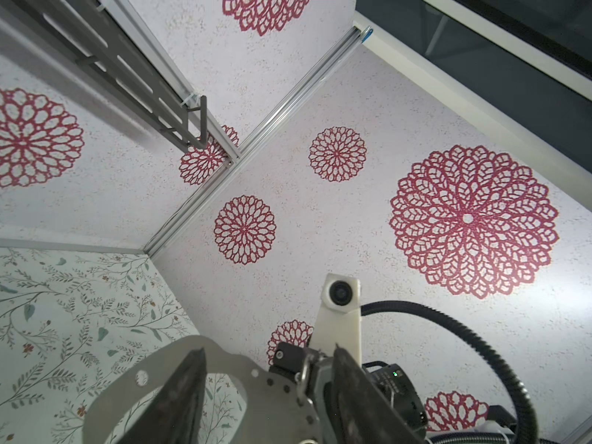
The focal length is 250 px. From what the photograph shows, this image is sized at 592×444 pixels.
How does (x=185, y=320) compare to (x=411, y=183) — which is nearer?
(x=185, y=320)

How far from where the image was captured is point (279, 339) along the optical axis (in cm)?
72.6

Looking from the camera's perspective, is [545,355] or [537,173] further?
[537,173]

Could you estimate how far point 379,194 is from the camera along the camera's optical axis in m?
0.751

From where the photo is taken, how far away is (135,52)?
0.355 meters

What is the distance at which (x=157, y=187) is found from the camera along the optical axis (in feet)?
2.109

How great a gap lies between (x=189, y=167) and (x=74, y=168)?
283 millimetres

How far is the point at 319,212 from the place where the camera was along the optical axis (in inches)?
30.13

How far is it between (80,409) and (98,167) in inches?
15.82

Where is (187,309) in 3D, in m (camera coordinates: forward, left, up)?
(0.768, 0.354, -0.265)

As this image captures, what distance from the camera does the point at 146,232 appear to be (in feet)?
2.420

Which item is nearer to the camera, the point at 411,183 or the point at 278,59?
the point at 278,59

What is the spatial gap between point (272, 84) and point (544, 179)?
737 mm

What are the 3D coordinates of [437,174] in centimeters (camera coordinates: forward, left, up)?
(73.8, -38.5, 12.3)

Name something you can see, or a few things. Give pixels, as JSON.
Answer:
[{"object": "keyring", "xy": [302, 379]}]

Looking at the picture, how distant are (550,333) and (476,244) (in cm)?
23.4

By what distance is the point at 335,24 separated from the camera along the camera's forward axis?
72.5 centimetres

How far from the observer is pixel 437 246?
2.343ft
